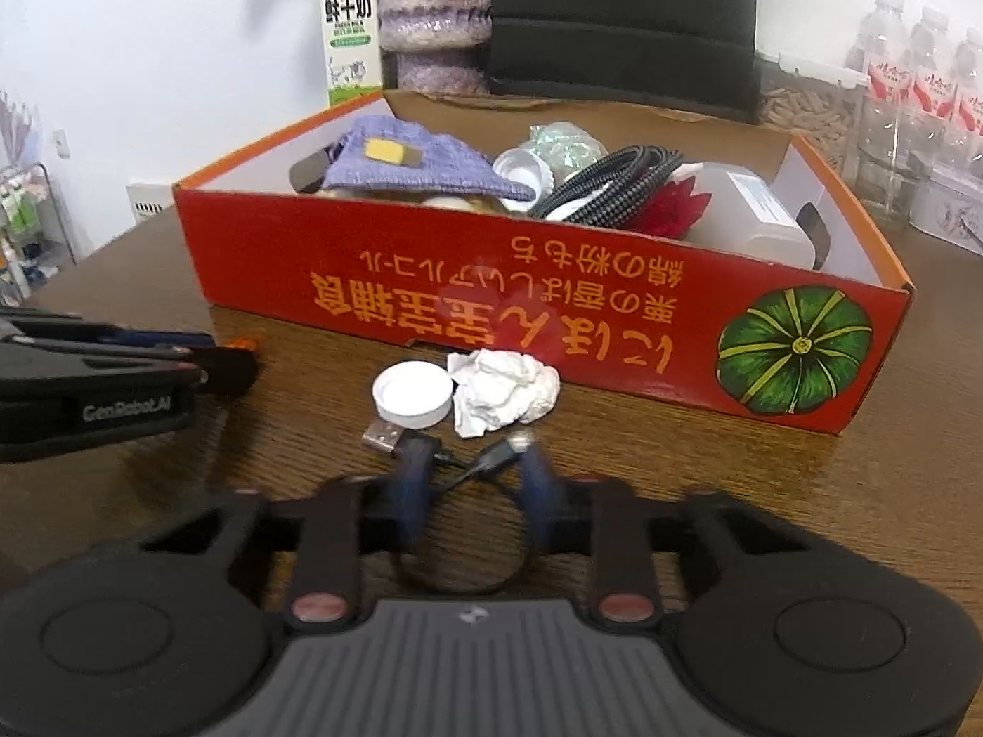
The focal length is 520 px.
(1) Does the white tissue measure narrower than 2 inches? (Y/N)
Solution: Y
(2) The cardboard box at 632,313 needs to end up where the white tissue at 503,386 is; how far left/right, up/down and forward/back should it go by the camera's axes? [inches]
Solution: 1.8 to the left, then 1.0 down, then 0.3 forward
